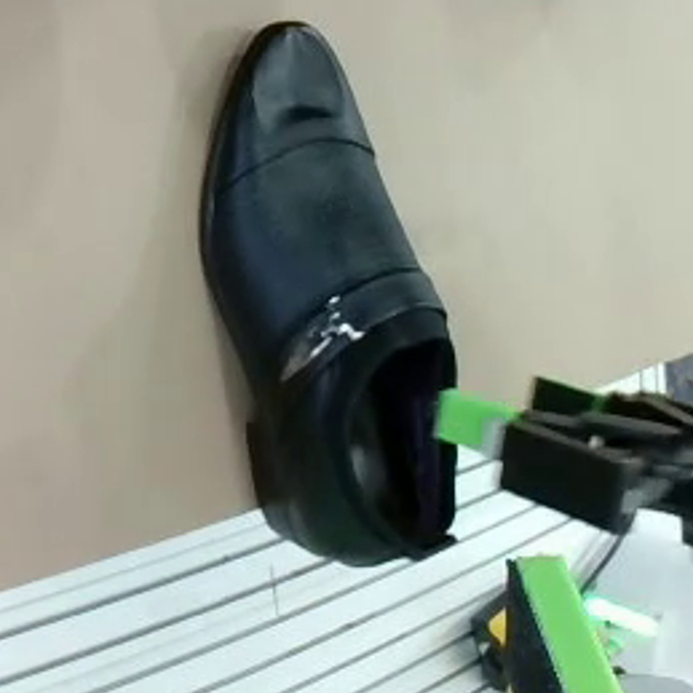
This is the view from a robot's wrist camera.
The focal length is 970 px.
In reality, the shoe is 4.0 inches wide.
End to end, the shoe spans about 10.5 inches.
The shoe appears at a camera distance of 17.4 inches.
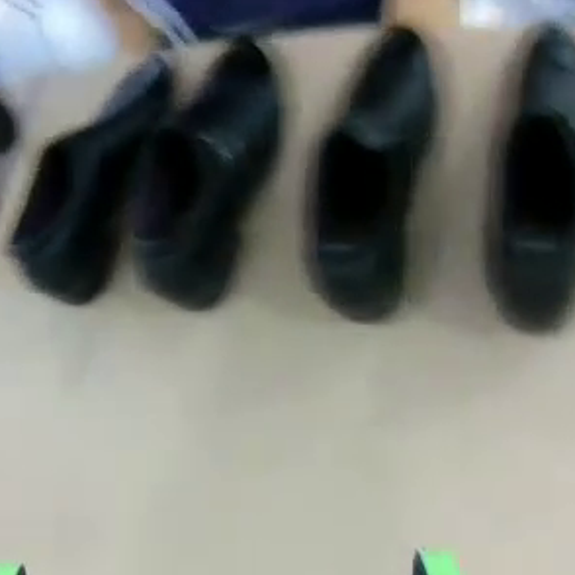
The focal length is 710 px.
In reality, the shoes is 2.7 inches wide.
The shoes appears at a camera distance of 19.3 inches.
